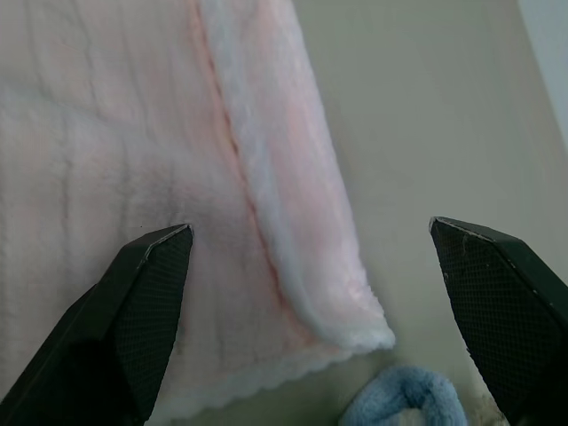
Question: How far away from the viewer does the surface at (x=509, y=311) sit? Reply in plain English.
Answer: I'd say 6.7 cm.

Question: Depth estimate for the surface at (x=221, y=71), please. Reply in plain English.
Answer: Somewhere near 13.1 cm.

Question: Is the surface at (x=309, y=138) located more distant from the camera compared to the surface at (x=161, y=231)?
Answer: yes

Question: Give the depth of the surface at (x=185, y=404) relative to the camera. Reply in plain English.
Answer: Looks like 9.1 cm.

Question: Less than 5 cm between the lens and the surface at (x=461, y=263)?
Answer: no

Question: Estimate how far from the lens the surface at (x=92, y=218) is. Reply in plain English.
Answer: It's about 8.8 cm away.

